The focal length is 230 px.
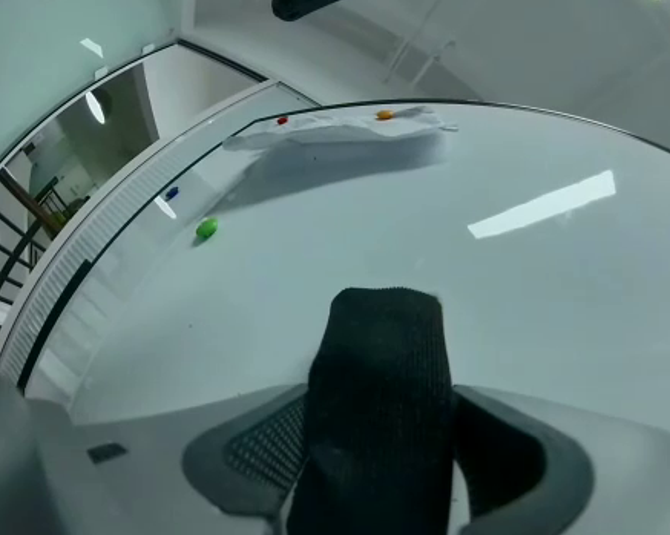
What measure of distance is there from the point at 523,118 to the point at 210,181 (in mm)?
501

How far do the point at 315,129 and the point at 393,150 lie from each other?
9.2 cm

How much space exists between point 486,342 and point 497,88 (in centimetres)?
232.9

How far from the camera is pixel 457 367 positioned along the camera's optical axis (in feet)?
0.32

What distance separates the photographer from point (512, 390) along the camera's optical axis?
0.08 metres

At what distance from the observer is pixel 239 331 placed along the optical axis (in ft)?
0.51

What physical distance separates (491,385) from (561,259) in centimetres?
9.9

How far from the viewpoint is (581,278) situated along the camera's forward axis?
0.311 feet

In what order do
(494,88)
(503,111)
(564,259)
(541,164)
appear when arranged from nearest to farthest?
(564,259) < (541,164) < (503,111) < (494,88)

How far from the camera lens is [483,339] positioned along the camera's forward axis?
0.10m

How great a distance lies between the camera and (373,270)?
151 millimetres

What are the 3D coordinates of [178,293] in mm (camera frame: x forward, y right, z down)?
(207, -150, 24)

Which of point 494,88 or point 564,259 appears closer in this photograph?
point 564,259

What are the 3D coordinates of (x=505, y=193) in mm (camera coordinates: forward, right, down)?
(157, 140, -64)

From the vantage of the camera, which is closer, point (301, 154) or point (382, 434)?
point (382, 434)

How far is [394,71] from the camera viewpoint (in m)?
1.64

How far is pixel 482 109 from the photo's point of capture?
0.900 ft

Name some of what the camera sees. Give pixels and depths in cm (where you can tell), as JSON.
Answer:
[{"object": "black eraser", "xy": [374, 423]}, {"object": "green magnet", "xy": [206, 233], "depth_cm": 24.9}, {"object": "whiteboard", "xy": [592, 301], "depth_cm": 8.5}]
